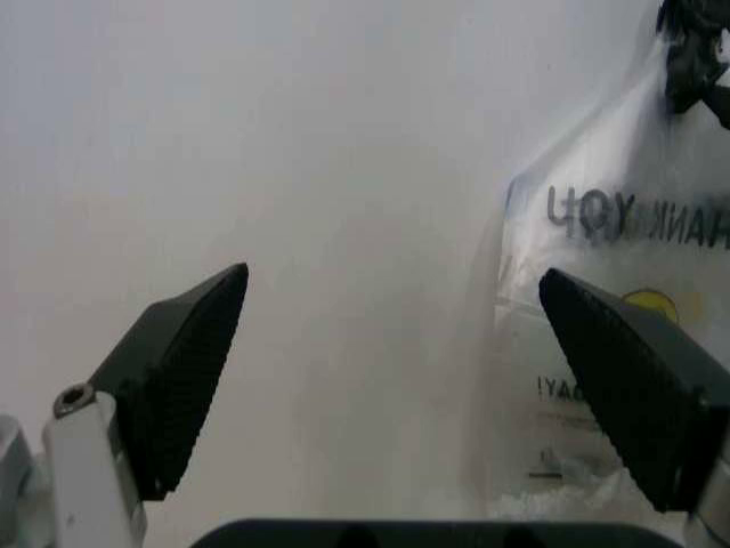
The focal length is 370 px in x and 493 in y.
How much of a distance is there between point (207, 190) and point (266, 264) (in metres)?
0.086

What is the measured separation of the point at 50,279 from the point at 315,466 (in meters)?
0.345

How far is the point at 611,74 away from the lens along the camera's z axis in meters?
0.380

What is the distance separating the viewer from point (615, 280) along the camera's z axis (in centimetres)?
37.9

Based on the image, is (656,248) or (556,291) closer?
(556,291)

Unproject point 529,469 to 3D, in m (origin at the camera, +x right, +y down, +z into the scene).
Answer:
(0.181, 0.155, 0.401)

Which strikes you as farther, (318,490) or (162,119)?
(318,490)

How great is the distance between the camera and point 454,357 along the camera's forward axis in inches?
17.43

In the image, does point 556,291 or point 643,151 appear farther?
point 643,151

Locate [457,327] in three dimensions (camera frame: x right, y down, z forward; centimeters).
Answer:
(11.2, 4.2, 43.5)

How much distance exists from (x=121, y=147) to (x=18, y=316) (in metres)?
0.199

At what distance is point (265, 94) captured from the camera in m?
0.377

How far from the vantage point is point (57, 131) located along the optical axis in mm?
379

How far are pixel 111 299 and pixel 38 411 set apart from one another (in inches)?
6.00

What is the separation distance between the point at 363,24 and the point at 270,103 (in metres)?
0.110

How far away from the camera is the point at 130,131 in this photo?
38.1 cm

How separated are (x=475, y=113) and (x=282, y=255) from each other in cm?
23.5

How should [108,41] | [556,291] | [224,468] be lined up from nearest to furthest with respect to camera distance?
[556,291]
[108,41]
[224,468]

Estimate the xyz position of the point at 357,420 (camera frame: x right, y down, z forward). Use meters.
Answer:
(-0.006, 0.131, 0.457)

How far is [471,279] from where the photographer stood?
423 millimetres

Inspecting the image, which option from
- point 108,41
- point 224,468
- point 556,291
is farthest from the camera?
point 224,468

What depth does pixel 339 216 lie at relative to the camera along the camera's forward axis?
40.4cm

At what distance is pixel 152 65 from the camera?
1.209 feet
